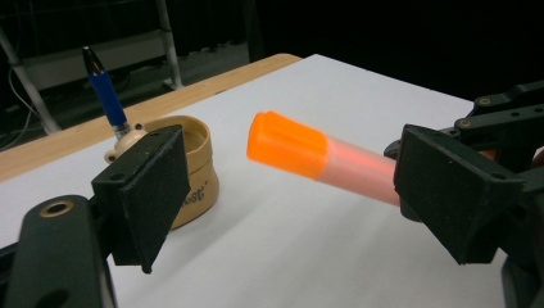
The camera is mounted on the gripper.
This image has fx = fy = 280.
Can u tell how long the orange cap seen at column 289, row 144 is
[centimetres]

Approximately 3.7 cm

Does the orange cap seen at column 289, row 144 have a width larger than 4.7 cm? Write 1 for yes and 0 for no.

0

How much distance separates the camera from the orange cap seen at column 289, row 144, in centimetres?

Approximately 12.5 cm

